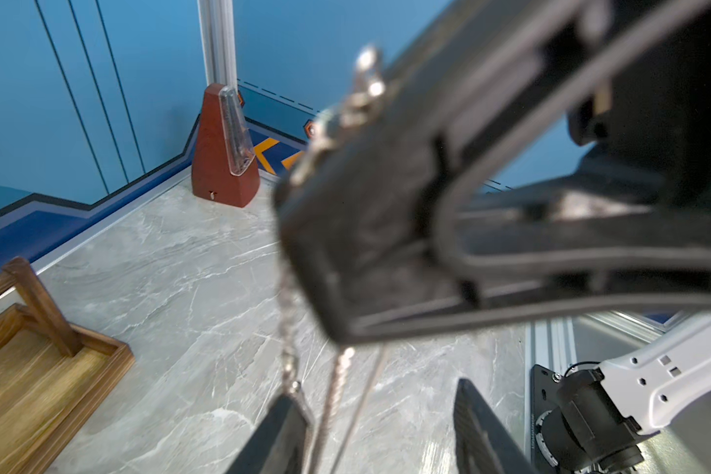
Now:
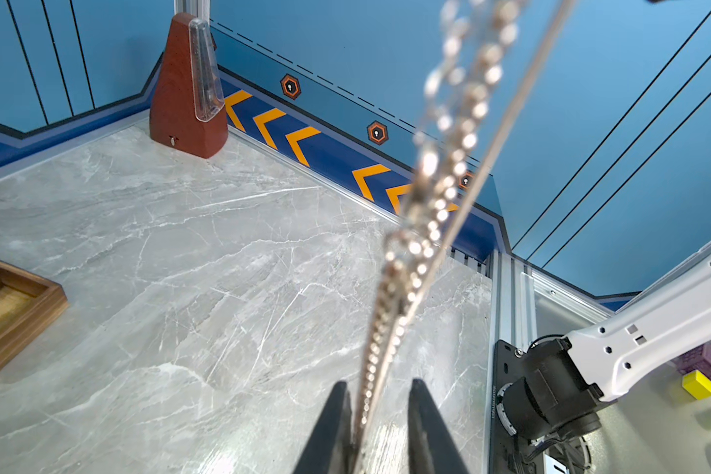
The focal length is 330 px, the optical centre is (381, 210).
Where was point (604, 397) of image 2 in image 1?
[642, 431]
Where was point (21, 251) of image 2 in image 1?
[94, 313]
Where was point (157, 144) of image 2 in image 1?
[199, 199]
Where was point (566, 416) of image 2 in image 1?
[605, 450]
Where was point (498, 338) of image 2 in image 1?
[534, 363]
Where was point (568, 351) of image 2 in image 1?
[601, 383]
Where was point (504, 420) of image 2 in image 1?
[544, 451]
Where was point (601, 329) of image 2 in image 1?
[633, 360]
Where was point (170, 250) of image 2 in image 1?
[216, 300]
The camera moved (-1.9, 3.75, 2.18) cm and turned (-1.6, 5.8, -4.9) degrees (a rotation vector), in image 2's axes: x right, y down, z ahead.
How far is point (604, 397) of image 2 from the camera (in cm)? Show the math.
In image 1: (642, 431)
Lens distortion: small, but non-square pixels can throw off triangulation
Depth ~ 33.1 cm
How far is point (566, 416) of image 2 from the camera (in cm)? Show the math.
In image 1: (605, 450)
Lens distortion: small, but non-square pixels can throw off triangulation
Depth ~ 35.2 cm
